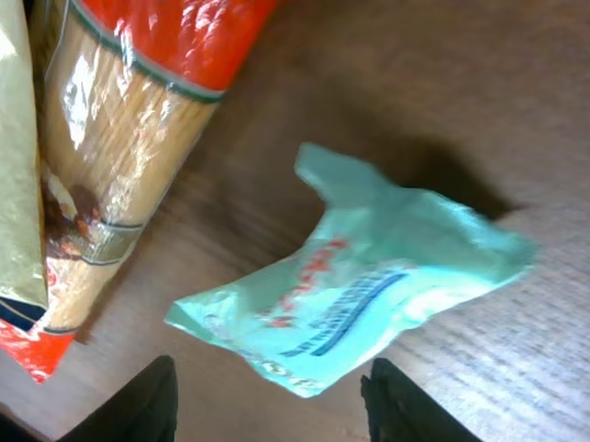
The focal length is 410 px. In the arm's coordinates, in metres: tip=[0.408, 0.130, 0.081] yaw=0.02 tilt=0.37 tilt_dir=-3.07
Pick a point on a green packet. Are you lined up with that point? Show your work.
Green packet: at (399, 255)
Where the gripper would land: (315, 292)
Offset right in the picture: about 0.022 m
Offset up in the picture: about 0.014 m
Picture right, in the arm's axes = (cos(yaw), sin(yaw)) = (cos(0.02), sin(0.02)) = (1.000, 0.020)
Picture up, in the arm's axes = (-sin(yaw), cos(yaw)) = (-0.020, 1.000)
Move = offset right * picture right + offset up * picture up = 0.022 * (1.000, 0.020) + 0.014 * (-0.020, 1.000) = (0.022, 0.014) m
Target = tip + move = (0.408, 0.130) + (0.022, 0.014) = (0.430, 0.144) m
Distance to move = sqrt(0.022^2 + 0.014^2) = 0.026 m
Lined up (within 0.02 m)? 0.026 >= 0.02, so no
